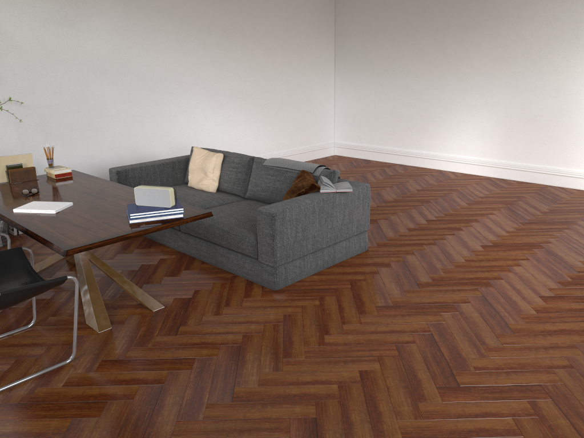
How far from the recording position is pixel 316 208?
13.6ft

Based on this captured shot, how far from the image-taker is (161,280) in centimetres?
421

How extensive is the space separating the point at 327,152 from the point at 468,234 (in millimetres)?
4747

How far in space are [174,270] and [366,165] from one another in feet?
16.5

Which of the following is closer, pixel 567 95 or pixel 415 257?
pixel 415 257

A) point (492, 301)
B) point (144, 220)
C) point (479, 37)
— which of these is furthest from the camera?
point (479, 37)

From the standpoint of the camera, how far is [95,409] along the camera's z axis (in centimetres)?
264

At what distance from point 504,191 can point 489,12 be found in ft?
8.33

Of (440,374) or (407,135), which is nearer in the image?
(440,374)

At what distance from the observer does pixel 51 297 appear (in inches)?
155

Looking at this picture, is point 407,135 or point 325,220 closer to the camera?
point 325,220

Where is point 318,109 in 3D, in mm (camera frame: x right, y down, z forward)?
(473, -1961, 9155)

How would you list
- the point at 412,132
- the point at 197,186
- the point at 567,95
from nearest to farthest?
the point at 197,186, the point at 567,95, the point at 412,132

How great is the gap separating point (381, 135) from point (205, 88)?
3.22 m

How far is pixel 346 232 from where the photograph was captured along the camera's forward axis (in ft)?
14.8

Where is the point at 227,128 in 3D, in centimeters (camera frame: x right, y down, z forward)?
(-99, -139, 777)

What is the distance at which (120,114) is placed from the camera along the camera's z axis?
650 centimetres

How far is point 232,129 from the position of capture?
784cm

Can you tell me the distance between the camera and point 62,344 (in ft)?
10.7

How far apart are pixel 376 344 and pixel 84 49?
498 centimetres

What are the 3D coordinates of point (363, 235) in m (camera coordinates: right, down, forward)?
(0.66, 0.15, 4.71)

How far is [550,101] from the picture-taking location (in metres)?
6.85

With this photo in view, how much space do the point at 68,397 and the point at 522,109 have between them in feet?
22.1
